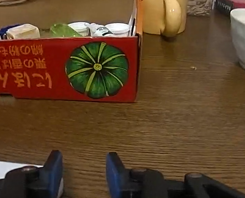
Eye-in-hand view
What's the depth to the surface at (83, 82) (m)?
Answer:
0.243 metres
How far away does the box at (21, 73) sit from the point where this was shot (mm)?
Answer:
241 millimetres
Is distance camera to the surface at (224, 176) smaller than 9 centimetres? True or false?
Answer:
false
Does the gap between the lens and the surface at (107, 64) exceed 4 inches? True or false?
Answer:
true
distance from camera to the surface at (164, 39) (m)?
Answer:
0.410 metres
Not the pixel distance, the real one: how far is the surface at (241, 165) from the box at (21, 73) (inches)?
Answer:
8.6 inches
